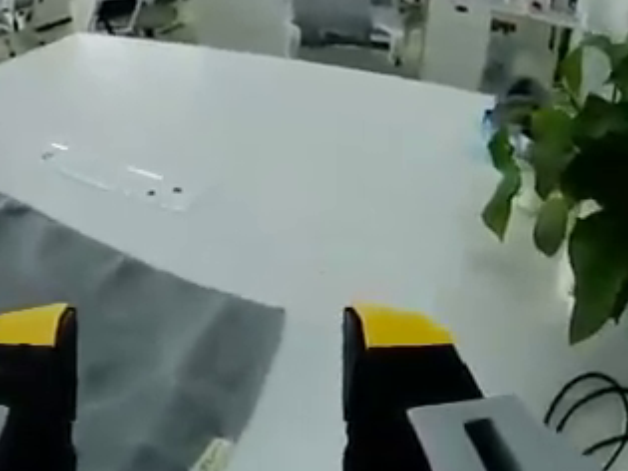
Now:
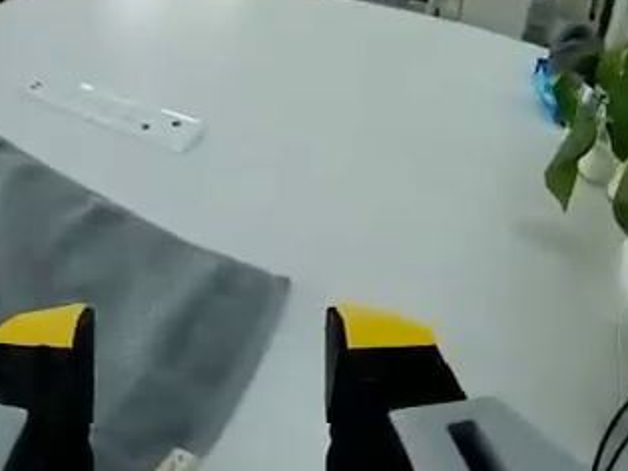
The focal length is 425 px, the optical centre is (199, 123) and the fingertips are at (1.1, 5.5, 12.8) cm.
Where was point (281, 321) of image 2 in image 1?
[280, 343]
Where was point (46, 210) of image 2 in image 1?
[82, 267]
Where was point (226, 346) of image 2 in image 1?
[239, 365]
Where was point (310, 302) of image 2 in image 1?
[302, 327]
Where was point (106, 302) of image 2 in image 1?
[144, 337]
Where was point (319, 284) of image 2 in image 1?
[307, 311]
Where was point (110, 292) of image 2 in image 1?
[146, 329]
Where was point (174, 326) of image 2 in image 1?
[198, 351]
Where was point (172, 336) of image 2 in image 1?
[199, 358]
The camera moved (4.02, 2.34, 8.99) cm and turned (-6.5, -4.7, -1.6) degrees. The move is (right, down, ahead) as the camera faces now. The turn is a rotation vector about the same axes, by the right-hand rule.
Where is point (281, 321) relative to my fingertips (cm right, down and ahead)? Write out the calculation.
In image 1: (280, 343)
Lens distortion: too large to triangulate
Depth by eye ~ 25.6 cm
Right of the camera ~ 5.4 cm
Down from the camera ~ 13.1 cm
Offset = (right, down, depth) - fingertips = (5.4, 13.1, 25.6) - (1.1, 5.5, 12.8) = (4.3, 7.6, 12.8) cm
Would closing now pinch that exact spot? no
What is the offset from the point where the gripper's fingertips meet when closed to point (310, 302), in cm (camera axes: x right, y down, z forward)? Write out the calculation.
In image 1: (302, 327)
Lens distortion: too large to triangulate
Depth by eye ~ 26.7 cm
Right of the camera ~ 7.6 cm
Down from the camera ~ 12.3 cm
Offset = (right, down, depth) - fingertips = (7.6, 12.3, 26.7) - (1.1, 5.5, 12.8) = (6.5, 6.8, 13.9) cm
Would closing now pinch that exact spot? no
